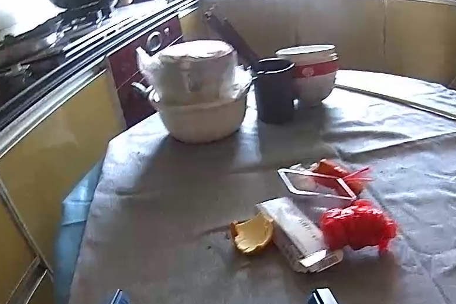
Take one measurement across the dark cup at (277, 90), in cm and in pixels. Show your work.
Real span ≈ 7.0 cm
Edges: (255, 91), (294, 90)
Span in the image = sqrt((294 - 255)^2 + (91 - 90)^2) = 39 px
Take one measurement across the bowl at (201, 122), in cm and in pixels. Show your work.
Real span ≈ 14.7 cm
Edges: (161, 120), (246, 103)
Span in the image = sqrt((246 - 161)^2 + (120 - 103)^2) = 87 px
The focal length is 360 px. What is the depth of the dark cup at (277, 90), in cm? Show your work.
Distance = focal length * real span / span in the image = 360 * 7.0 / 39 = 64.6 cm
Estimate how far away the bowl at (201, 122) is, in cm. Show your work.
Distance = focal length * real span / span in the image = 360 * 14.7 / 87 = 60.8 cm
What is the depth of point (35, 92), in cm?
55.2
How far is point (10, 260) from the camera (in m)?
0.51
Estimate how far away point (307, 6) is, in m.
1.42
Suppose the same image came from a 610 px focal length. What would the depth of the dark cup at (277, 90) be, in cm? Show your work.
Distance = focal length * real span / span in the image = 610 * 7.0 / 39 = 109.5 cm
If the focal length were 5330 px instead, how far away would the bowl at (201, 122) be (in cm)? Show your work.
Distance = focal length * real span / span in the image = 5330 * 14.7 / 87 = 900.6 cm
